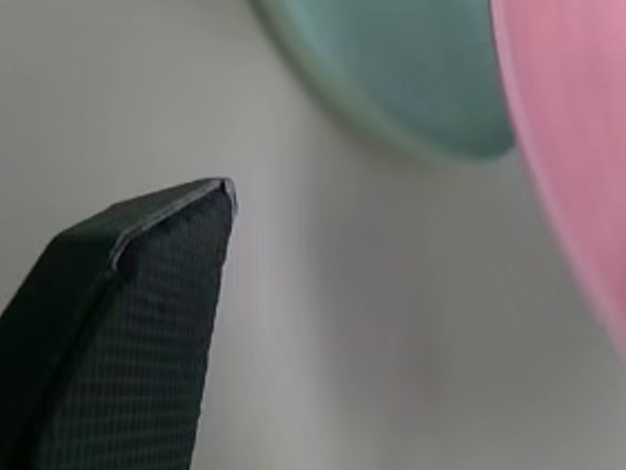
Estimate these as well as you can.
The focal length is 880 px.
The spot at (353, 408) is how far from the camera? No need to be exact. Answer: 30 centimeters
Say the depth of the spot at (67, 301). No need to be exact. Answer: 7 centimeters
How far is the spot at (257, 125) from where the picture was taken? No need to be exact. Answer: 31 centimeters
